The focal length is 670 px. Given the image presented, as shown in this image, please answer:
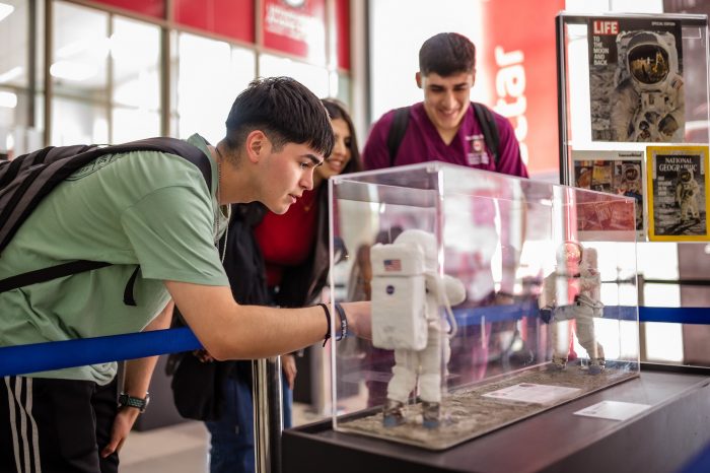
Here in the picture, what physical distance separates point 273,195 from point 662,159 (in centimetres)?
133

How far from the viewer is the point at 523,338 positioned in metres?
1.59

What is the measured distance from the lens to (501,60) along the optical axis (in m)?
6.17

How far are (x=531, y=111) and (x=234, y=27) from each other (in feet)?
10.3

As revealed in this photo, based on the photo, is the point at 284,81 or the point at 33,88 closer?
the point at 284,81

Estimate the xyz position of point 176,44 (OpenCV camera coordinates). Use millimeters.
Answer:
(-1709, -1845, 6398)

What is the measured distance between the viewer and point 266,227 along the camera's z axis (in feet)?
7.40

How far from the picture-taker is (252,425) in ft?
7.13

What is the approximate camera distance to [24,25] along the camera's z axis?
544 cm

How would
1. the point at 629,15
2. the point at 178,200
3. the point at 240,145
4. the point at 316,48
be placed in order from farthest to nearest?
the point at 316,48, the point at 629,15, the point at 240,145, the point at 178,200

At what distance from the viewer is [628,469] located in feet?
3.74

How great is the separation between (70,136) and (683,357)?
4907 mm

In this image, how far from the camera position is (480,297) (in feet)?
4.19

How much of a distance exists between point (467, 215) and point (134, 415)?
37.4 inches

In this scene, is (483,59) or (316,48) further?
(316,48)

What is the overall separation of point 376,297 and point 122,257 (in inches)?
19.3

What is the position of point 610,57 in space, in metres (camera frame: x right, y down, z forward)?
(0.80, -0.56, 2.09)

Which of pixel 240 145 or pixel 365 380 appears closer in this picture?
pixel 365 380

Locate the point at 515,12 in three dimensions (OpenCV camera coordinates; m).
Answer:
(1.47, -2.05, 6.11)

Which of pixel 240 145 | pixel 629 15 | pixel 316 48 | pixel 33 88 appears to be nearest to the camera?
pixel 240 145

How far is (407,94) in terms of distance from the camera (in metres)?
7.11

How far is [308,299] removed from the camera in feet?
7.86

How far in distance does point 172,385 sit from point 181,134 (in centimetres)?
454
